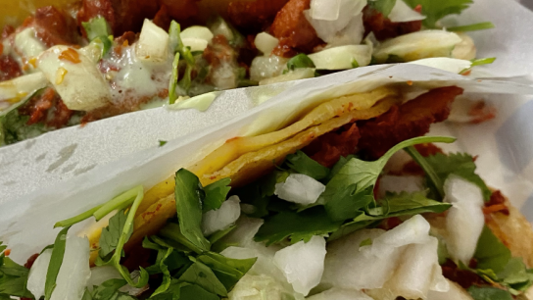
Prompt: What is the distance between the camera and the cilantro sprig at x=335, y=198, in centimeters?
Response: roughly 15.5 cm

Prompt: The taco at x=149, y=31 farther than the point at x=266, y=260 by, in centimeters?
Response: roughly 2.5 cm

Prompt: I'd like the distance from the camera to the point at x=156, y=83. (Unit: centimeters)
Response: roughly 17.9 cm

Prompt: Let me know the depth of the point at x=13, y=54. (Unit: centimeters)
Response: roughly 20.0 cm

Prompt: What's the distance from my viewpoint to the point at x=171, y=298, in centimeters?
Response: roughly 14.6 cm

